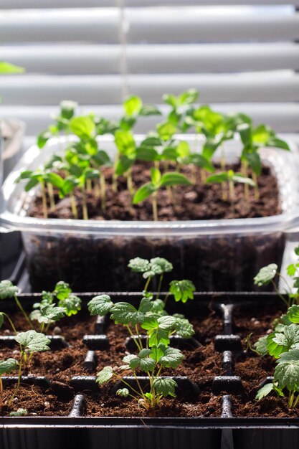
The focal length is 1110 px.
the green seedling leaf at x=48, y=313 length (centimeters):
1.8
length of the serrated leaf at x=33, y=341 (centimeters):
1.7
